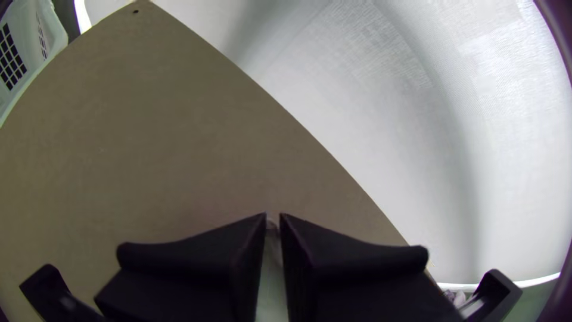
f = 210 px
| estimated depth of the spot at pixel (428, 144) | 22 cm |
| deeper object, the spot at pixel (361, 134) vs the spot at pixel (247, 169) | The spot at pixel (361, 134) |
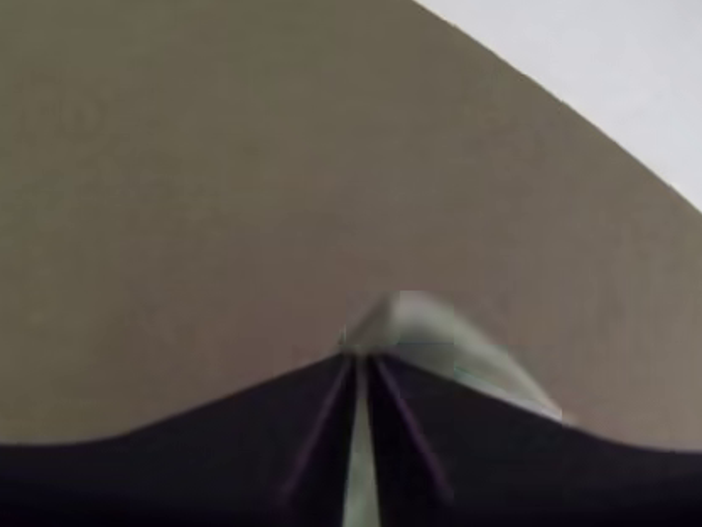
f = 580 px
| estimated depth of the spot at pixel (432, 141) | 19 cm |
| deeper object, the spot at pixel (213, 428) vs the spot at pixel (696, 494) | The spot at pixel (213, 428) |
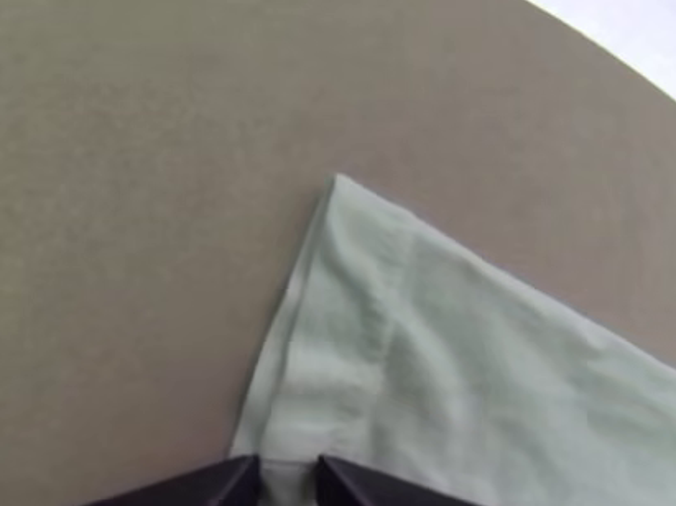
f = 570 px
| estimated depth of the spot at pixel (265, 104) | 13 cm |
| deeper object, the spot at pixel (33, 289) vs the spot at pixel (278, 191) | The spot at pixel (278, 191) |
